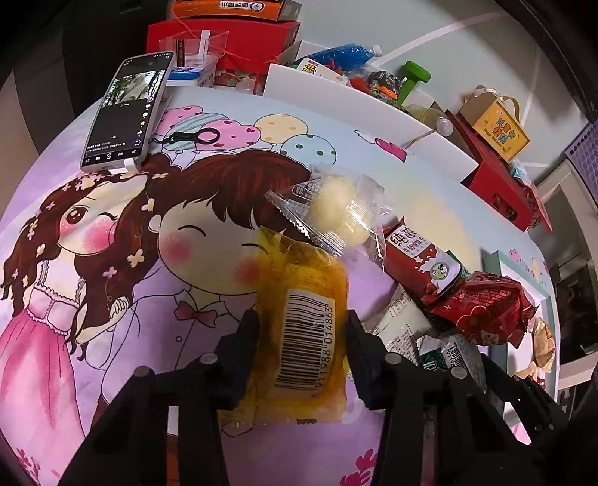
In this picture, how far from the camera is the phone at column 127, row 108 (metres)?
It's roughly 0.144 m from the lens.
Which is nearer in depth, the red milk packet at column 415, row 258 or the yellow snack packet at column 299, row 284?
The nearer one is the yellow snack packet.
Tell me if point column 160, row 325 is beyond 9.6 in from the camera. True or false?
False.
